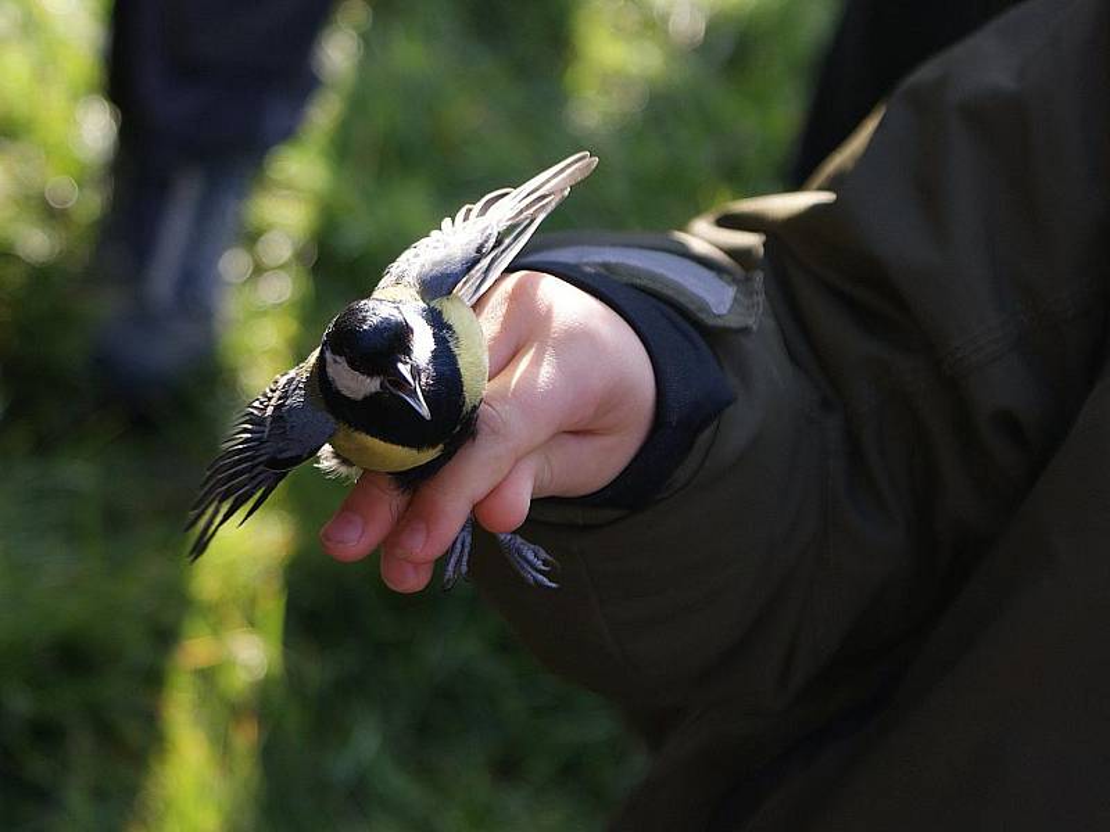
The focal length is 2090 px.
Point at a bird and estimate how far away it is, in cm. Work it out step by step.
Pixel: (394, 376)
Endpoints: (194, 559), (586, 151)
Span in pixels = √((586 − 194)² + (559 − 151)²) = 566 px
Physical span ≈ 14.0 cm
Depth = focal length × physical span ÷ span in pixels = 2090 × 14.0 ÷ 566 = 51.7 cm
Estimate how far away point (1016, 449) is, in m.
0.558
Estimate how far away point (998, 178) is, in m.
0.564
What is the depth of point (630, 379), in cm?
52.9
